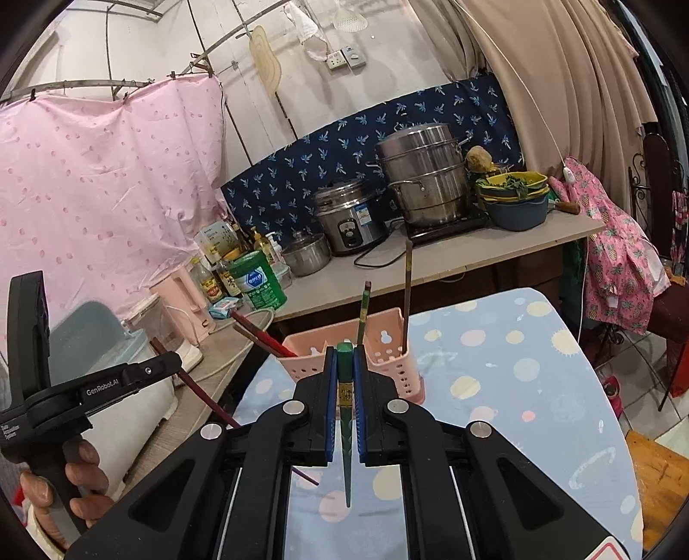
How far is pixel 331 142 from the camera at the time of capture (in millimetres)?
1044

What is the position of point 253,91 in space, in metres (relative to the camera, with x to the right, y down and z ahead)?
(-0.480, -1.028, 1.041)

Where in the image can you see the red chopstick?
[207,396]

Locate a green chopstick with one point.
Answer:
(344, 387)

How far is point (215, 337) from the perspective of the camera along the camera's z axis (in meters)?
0.75

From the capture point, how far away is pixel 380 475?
289 millimetres

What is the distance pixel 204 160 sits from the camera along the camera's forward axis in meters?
1.06

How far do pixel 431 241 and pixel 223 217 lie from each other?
3.475 feet

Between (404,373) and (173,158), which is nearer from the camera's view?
(404,373)

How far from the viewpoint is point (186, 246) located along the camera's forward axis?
1.01 metres

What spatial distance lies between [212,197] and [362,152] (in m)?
0.74

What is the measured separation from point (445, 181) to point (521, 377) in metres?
0.62

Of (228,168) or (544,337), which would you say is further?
(228,168)

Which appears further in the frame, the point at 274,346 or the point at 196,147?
the point at 196,147

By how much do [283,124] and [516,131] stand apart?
1080 millimetres

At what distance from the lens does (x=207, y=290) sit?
3.431 ft

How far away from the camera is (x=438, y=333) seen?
498 mm

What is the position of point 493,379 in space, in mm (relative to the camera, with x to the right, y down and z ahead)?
(224, 136, 346)

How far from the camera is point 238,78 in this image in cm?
100.1
